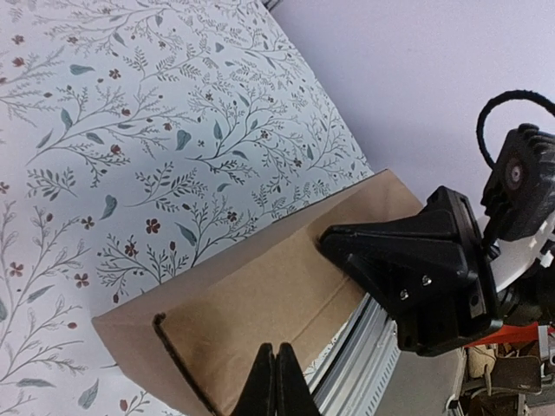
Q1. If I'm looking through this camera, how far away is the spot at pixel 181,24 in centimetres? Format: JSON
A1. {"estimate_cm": 42.2}

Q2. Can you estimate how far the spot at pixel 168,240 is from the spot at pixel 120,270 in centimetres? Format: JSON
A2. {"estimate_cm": 6.3}

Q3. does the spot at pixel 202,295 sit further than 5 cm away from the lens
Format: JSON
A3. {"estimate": true}

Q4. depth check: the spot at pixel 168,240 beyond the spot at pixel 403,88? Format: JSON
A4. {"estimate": false}

